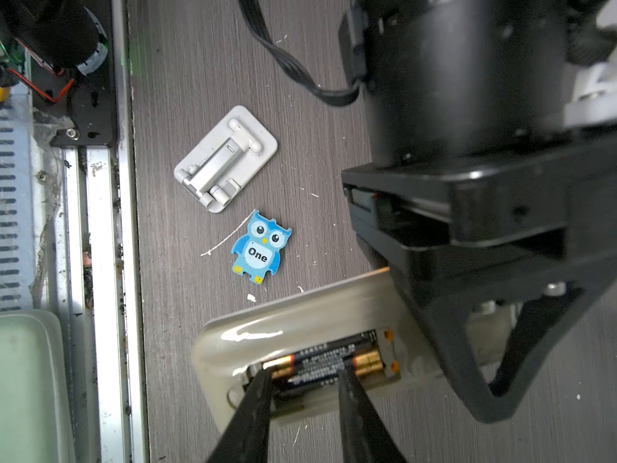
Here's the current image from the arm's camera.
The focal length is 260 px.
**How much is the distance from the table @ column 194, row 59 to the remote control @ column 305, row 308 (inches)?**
12.9 inches

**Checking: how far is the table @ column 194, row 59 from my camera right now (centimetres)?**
30.6 centimetres

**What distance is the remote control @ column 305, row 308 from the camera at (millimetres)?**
97 millimetres

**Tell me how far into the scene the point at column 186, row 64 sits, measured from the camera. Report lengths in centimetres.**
30.4 centimetres

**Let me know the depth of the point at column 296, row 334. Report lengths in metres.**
0.097 metres

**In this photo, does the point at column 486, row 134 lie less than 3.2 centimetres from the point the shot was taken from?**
no

